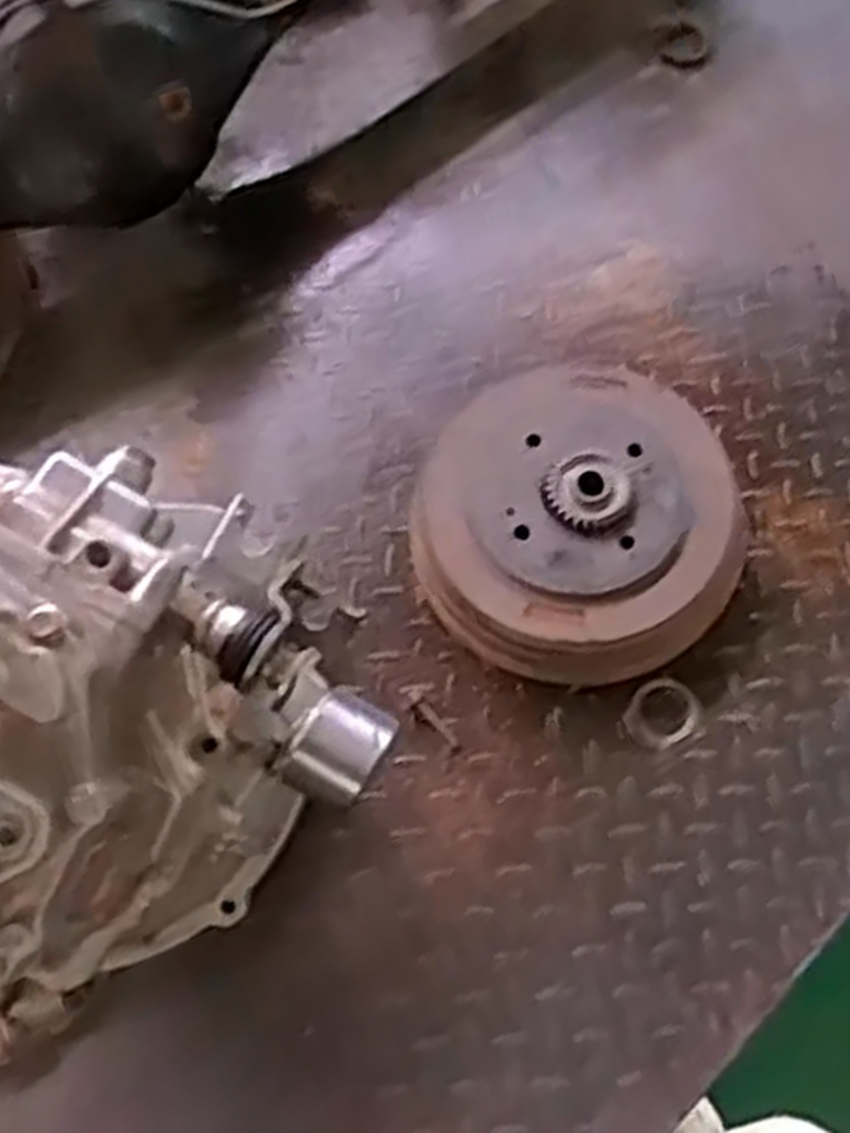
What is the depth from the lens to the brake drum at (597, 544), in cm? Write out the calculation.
Edges: (408, 525), (747, 525)
Real span across the line of sight: about 26.9 cm
Apparent span = 747 - 408 = 339 px
Focal length: about 1170 px
Distance from the camera = focal length * real span / apparent span = 1170 * 26.9 / 339 = 92.8 cm
